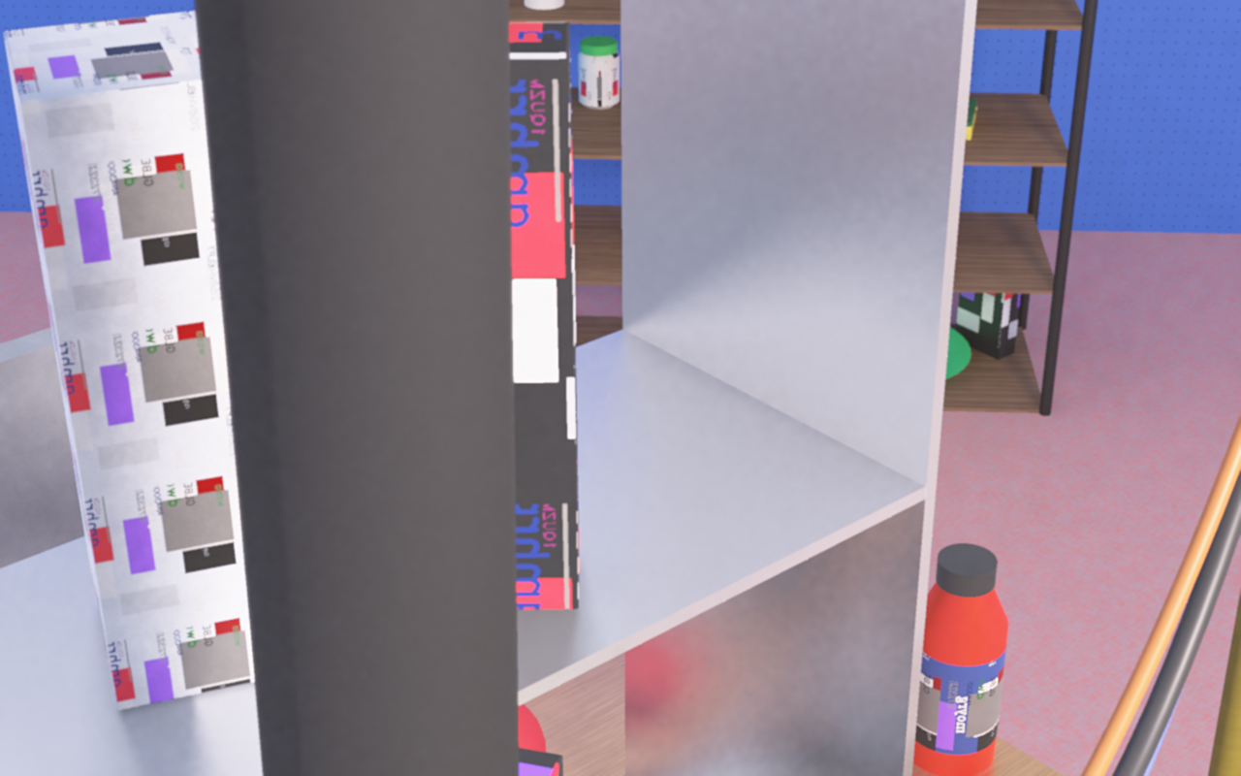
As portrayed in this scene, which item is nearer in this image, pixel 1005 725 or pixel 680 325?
pixel 680 325

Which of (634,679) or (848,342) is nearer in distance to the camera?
(848,342)

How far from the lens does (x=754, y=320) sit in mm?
785

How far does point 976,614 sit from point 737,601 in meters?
0.17

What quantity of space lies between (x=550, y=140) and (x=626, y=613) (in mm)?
174

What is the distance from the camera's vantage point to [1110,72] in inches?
128.86

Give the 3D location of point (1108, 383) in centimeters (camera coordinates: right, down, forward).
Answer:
(73.7, -0.7, 290.9)

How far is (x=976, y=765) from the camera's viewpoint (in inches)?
39.62

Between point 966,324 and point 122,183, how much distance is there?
254.8 cm

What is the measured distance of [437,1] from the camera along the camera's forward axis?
38.0 centimetres

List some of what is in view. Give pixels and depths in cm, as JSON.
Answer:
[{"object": "box", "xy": [139, 341], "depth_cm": 56.3}]

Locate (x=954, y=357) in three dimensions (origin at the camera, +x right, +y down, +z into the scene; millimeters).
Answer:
(510, -47, 2943)

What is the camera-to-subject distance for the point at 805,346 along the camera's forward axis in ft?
2.51

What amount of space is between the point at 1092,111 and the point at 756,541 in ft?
9.07

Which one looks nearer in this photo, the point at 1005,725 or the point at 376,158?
the point at 376,158

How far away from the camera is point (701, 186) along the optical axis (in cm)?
78.4

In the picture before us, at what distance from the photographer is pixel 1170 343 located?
9.920 ft

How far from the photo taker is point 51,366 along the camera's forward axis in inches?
40.49
